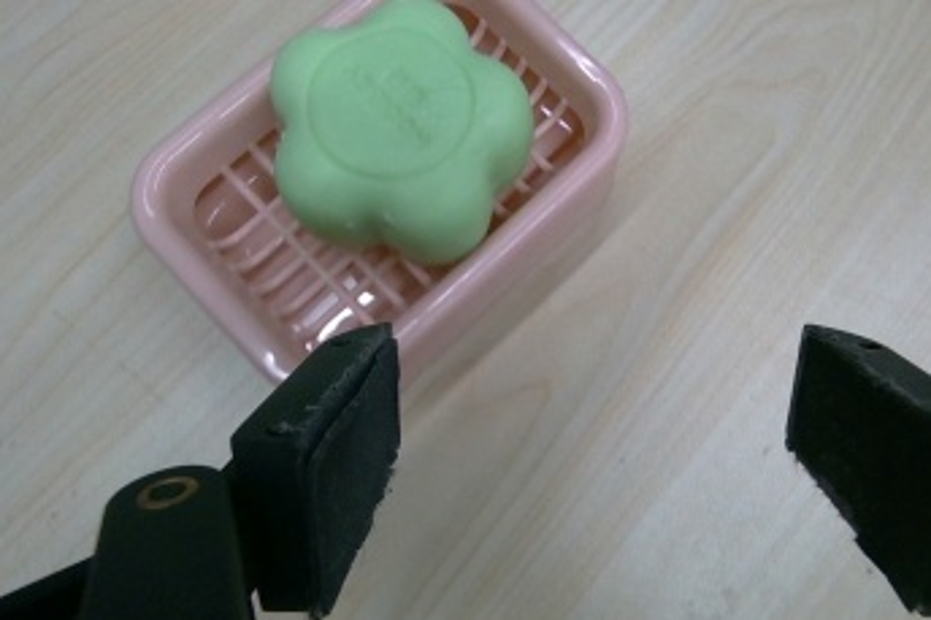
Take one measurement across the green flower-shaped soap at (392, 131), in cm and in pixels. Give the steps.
Real span ≈ 5.8 cm
Edges: (285, 131), (531, 131)
Span in pixels = 531 - 285 = 246 px
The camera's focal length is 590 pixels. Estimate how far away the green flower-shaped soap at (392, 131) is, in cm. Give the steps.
Distance = focal length * real span / span in pixels = 590 * 5.8 / 246 = 13.9 cm
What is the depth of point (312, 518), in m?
0.067
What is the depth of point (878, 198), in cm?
19.9
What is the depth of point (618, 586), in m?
0.172
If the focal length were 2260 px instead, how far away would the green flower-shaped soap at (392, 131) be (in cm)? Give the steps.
Distance = focal length * real span / span in pixels = 2260 * 5.8 / 246 = 53.3 cm
